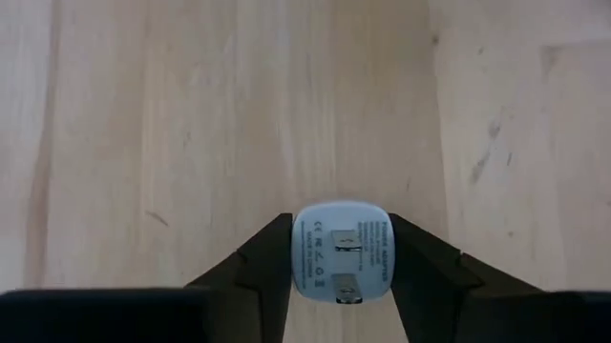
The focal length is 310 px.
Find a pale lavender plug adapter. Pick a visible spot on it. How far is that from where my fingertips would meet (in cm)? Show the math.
Where the fingertips would meet: pixel (337, 225), depth ≈ 10.9 cm
Pale lavender plug adapter: pixel (343, 252), depth ≈ 9.2 cm
Ahead = object depth − fingertip depth = 9.2 − 10.9 = -1.7 cm
Right of the fingertips ≈ 0.0 cm
Down from the fingertips ≈ 0.5 cm
Distance = √(ahead² + right² + down²) = √((-1.7)² + 0.0² + 0.5²) = 1.8 cm
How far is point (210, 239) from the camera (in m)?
0.142
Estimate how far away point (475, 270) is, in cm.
6.5
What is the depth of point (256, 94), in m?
0.148
